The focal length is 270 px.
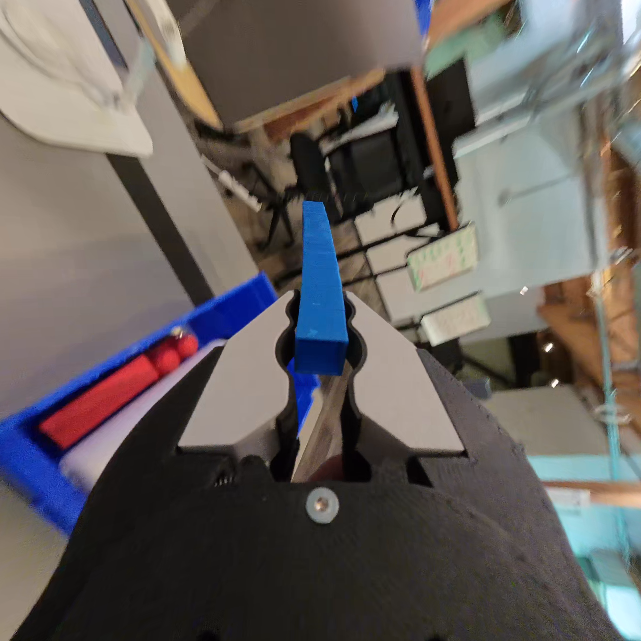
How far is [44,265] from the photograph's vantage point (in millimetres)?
256

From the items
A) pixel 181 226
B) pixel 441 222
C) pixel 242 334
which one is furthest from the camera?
pixel 441 222

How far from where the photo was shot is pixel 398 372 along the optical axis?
0.276ft

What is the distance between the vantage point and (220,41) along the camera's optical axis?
0.257 meters

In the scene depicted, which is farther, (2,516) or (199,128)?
(199,128)

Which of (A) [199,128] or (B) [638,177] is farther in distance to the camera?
(B) [638,177]

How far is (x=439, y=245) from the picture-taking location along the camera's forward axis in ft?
4.096

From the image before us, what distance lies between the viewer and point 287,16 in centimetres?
28.1

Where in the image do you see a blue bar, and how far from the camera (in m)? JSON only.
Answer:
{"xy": [319, 277], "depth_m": 0.134}

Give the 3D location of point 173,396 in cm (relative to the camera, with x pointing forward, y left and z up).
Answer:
(7.5, 4.1, -2.1)

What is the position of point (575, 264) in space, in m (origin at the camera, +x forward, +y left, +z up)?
(3.755, -3.559, 0.776)

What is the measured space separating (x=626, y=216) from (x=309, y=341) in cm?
440.5

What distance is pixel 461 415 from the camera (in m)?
0.071

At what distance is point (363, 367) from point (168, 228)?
411 millimetres

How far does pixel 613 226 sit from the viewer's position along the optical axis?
283.7cm

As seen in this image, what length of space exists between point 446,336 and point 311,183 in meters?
1.186

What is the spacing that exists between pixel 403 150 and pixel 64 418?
2.057 metres

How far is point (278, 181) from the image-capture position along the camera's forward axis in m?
2.418
